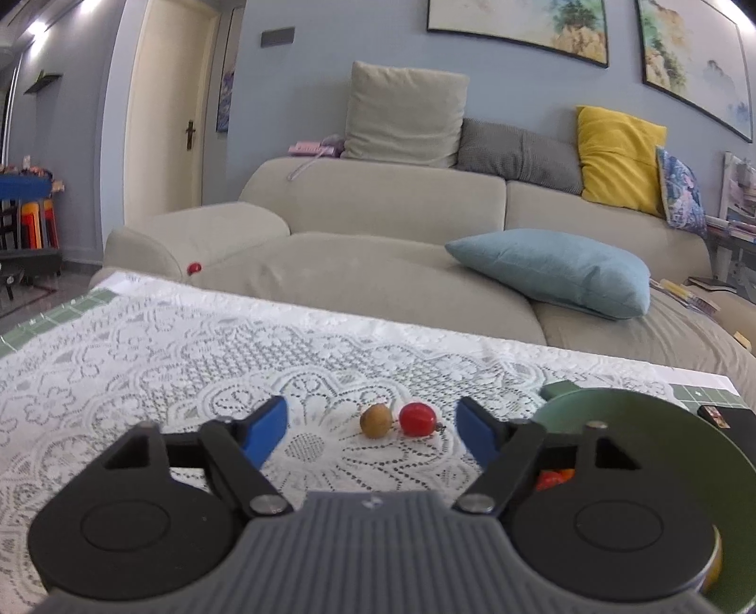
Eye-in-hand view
1. What gripper opening do I need for the brown fruit at column 376, row 421 (centimetres)? A rough figure will do. Leave out the unit.
3
2. open gripper how much for the red fruit at column 416, row 416 (centimetres)? A rough figure will do. Leave out the unit.
3
3. What is the Euclidean distance between the brown fruit at column 376, row 421 and the red fruit at column 416, row 416 (centimetres)? A rough figure will do. Leave out the unit.
3
